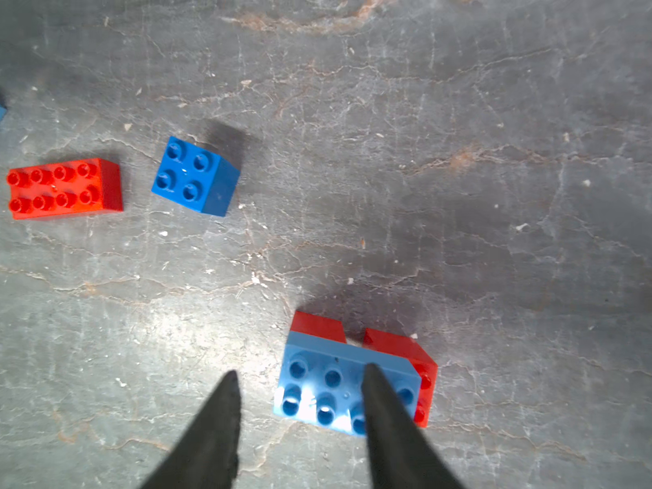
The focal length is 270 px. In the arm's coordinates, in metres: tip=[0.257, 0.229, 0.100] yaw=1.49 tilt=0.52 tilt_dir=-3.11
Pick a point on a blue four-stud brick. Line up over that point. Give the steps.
Blue four-stud brick: pixel (197, 177)
Where the gripper would land: (305, 358)
Offset right in the image: about -0.061 m
Offset up in the image: about 0.085 m
Image right, in the arm's axes = (cos(yaw), sin(yaw)) = (cos(1.49), sin(1.49)) = (0.081, 0.997)
Image up, in the arm's axes = (-sin(yaw), cos(yaw)) = (-0.997, 0.081)
Move = offset right * image right + offset up * image up = -0.061 * (0.081, 0.997) + 0.085 * (-0.997, 0.081) = (-0.090, -0.054) m
Target = tip + move = (0.257, 0.229) + (-0.090, -0.054) = (0.167, 0.175) m
Length of the move = sqrt((-0.090)^2 + (-0.054)^2) = 0.105 m
Lined up to begin with (within 0.02 m)? 0.105 >= 0.02, so no
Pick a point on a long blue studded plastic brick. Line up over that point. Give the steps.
Long blue studded plastic brick: pixel (322, 369)
Where the gripper would land: (305, 358)
Offset right in the image: about 0.008 m
Offset up in the image: about -0.004 m
Image right, in the arm's axes = (cos(yaw), sin(yaw)) = (cos(1.49), sin(1.49)) = (0.081, 0.997)
Image up, in the arm's axes = (-sin(yaw), cos(yaw)) = (-0.997, 0.081)
Move = offset right * image right + offset up * image up = 0.008 * (0.081, 0.997) + (-0.004) * (-0.997, 0.081) = (0.005, 0.008) m
Target = tip + move = (0.257, 0.229) + (0.005, 0.008) = (0.262, 0.237) m
Length of the move = sqrt(0.005^2 + 0.008^2) = 0.009 m
Lined up to begin with (within 0.02 m)? 0.009 < 0.02, so yes
